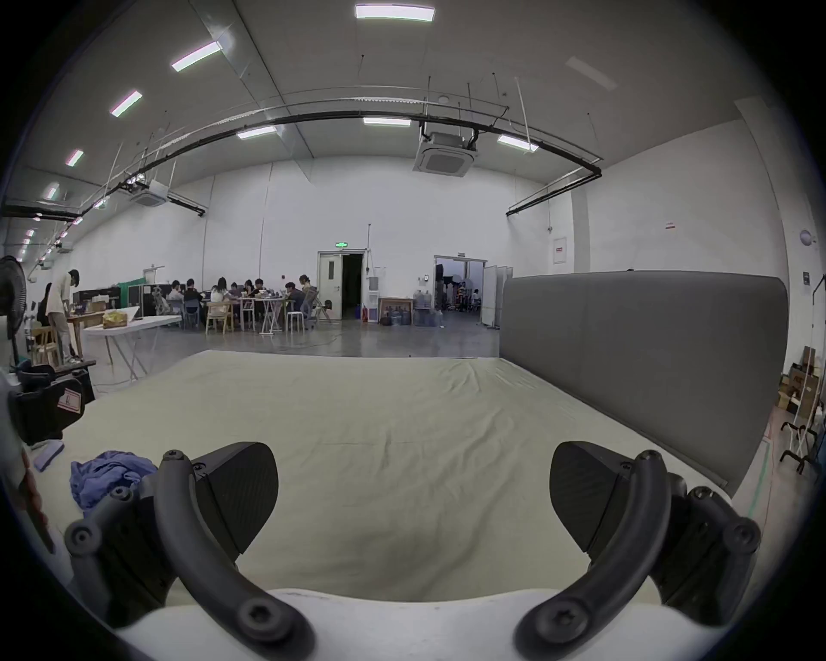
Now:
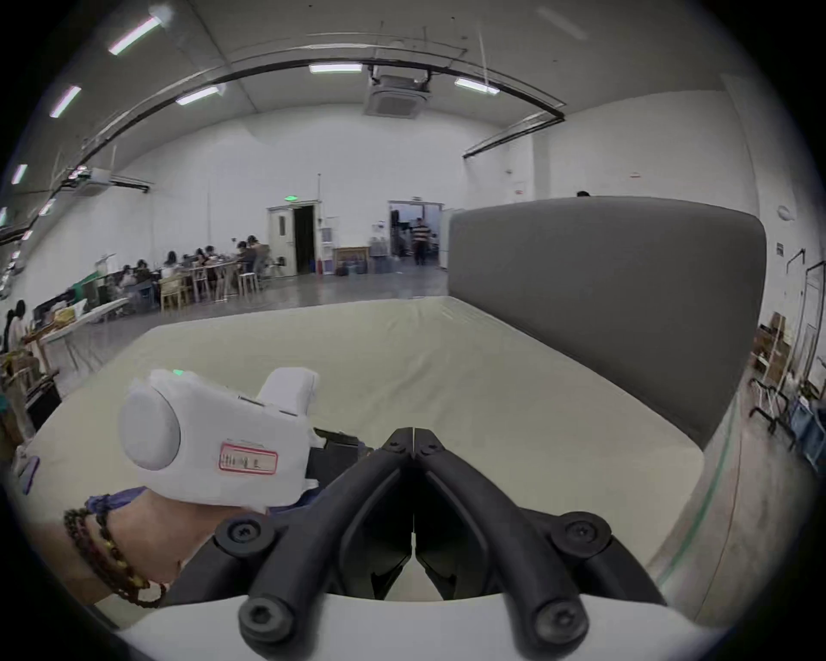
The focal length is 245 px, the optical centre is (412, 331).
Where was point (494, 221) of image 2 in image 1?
[550, 290]
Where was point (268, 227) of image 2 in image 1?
[317, 269]
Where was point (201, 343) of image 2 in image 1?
[261, 379]
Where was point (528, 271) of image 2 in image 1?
[581, 340]
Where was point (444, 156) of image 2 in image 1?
[488, 213]
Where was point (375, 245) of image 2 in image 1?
[420, 298]
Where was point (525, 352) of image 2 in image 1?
[577, 417]
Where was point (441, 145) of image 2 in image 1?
[485, 202]
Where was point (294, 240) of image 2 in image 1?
[342, 285]
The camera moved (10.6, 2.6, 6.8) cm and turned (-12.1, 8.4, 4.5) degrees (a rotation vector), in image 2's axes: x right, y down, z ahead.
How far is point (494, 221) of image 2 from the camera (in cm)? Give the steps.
Same point in image 1: (550, 290)
Lens distortion: too large to triangulate
Depth ≈ 95.4 cm
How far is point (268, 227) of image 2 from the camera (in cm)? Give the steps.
Same point in image 1: (317, 269)
Lens distortion: too large to triangulate
Depth ≈ 579.8 cm
